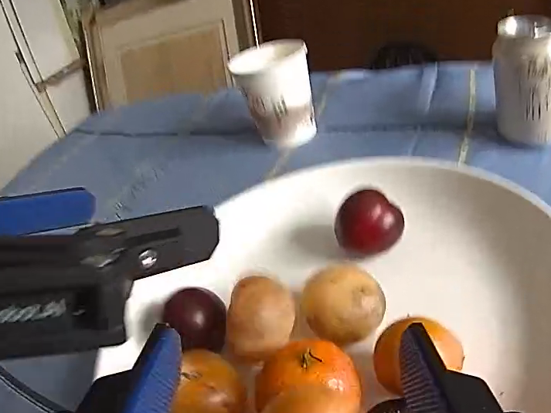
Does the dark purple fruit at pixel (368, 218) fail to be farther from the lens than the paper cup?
Yes.
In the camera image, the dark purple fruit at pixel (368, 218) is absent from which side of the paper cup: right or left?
Left.
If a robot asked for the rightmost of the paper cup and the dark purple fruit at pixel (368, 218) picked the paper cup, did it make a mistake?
Yes.
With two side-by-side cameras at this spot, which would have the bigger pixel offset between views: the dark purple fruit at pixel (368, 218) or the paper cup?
The dark purple fruit.
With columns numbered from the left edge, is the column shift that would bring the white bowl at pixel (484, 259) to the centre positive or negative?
Negative.
